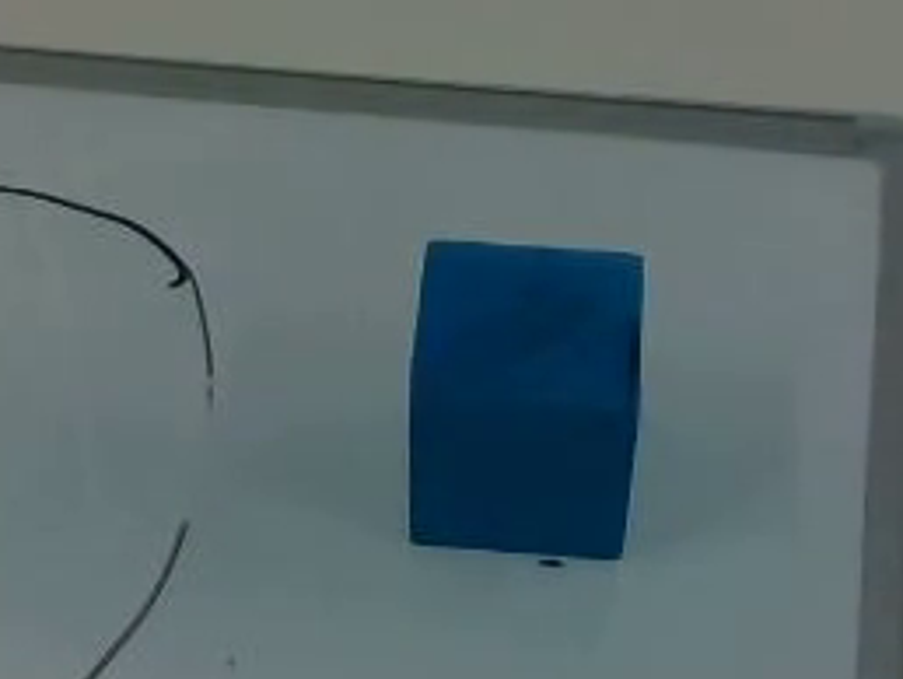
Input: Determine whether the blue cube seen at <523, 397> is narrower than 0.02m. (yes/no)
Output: No
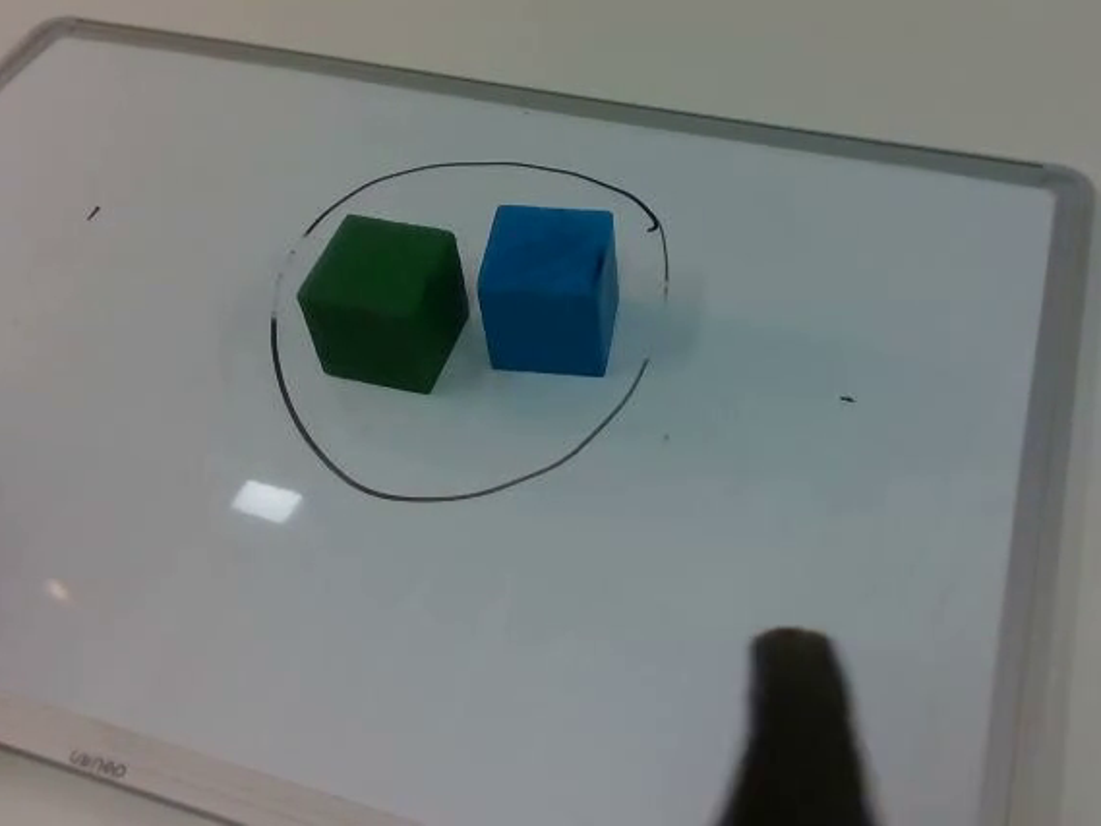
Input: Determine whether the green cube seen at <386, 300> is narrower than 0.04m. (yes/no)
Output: No
